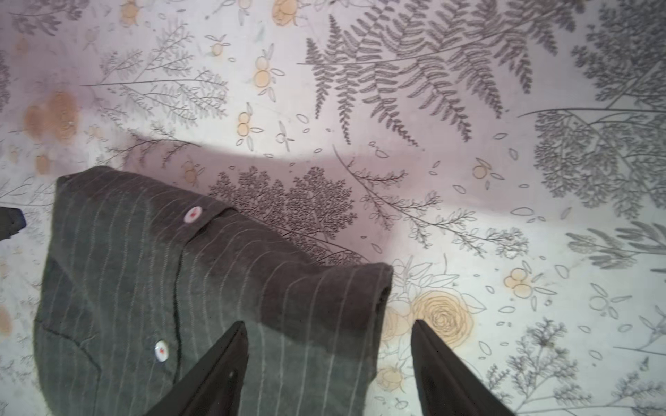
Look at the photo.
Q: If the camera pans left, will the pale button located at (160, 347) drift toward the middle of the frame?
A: Yes
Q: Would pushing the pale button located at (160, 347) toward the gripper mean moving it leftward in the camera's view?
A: No
